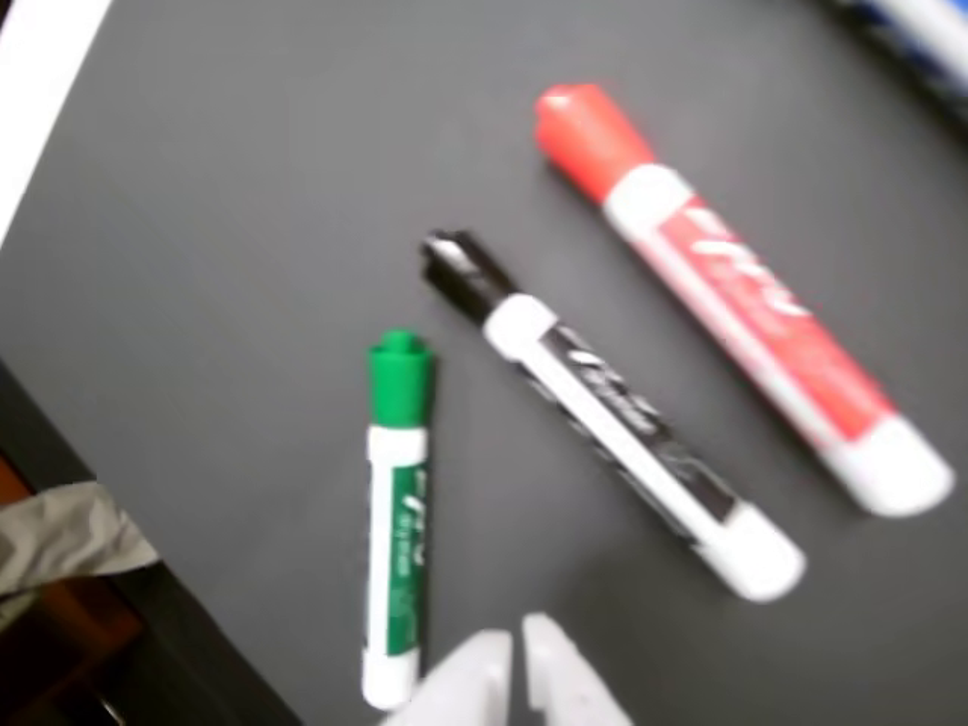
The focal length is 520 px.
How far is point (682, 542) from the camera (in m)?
0.160
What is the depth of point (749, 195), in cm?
14.0
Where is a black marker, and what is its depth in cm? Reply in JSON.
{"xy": [613, 410], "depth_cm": 14.3}
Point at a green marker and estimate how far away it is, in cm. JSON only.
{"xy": [401, 522], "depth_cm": 17.1}
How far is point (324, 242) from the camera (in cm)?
18.2
